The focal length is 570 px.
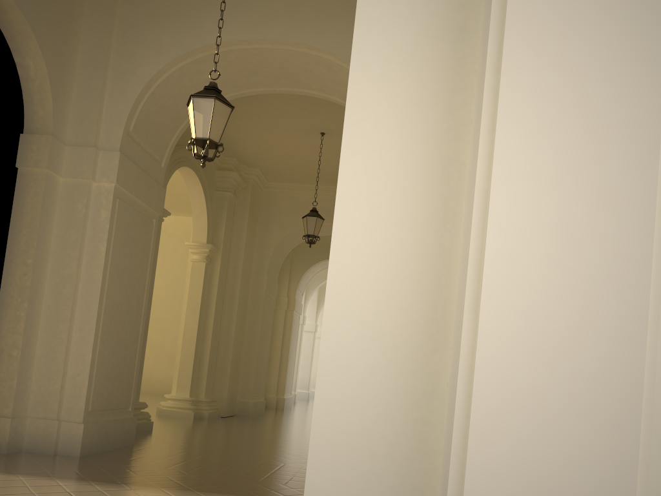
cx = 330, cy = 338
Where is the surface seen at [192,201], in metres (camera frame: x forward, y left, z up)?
(13.58, 3.31, 3.29)

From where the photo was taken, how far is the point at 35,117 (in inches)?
284

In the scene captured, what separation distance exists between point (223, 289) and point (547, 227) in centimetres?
1324

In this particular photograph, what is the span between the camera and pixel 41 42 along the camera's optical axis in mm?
6829

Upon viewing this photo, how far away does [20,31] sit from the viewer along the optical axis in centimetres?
667

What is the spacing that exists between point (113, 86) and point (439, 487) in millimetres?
7418

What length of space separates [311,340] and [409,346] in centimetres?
2699

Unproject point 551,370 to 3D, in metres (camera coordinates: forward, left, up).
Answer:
(1.91, -0.75, -0.11)

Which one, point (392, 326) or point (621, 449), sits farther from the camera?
point (392, 326)

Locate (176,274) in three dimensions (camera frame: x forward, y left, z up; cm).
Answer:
(2097, 571, 238)

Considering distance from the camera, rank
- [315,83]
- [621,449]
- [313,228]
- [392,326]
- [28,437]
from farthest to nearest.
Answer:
[313,228]
[315,83]
[28,437]
[392,326]
[621,449]

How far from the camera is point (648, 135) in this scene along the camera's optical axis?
1.93 m

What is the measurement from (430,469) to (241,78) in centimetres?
763

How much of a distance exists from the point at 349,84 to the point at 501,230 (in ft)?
3.42

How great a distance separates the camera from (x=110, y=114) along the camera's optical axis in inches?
297

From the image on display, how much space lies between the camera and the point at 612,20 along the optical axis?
1982 mm

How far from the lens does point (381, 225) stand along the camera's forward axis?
242cm

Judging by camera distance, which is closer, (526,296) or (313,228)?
(526,296)

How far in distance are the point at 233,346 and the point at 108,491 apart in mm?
9426

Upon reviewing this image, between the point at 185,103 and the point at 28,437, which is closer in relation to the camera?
the point at 28,437

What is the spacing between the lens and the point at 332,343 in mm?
2408

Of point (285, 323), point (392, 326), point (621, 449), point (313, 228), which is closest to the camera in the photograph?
point (621, 449)

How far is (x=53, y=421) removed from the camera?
23.5 feet
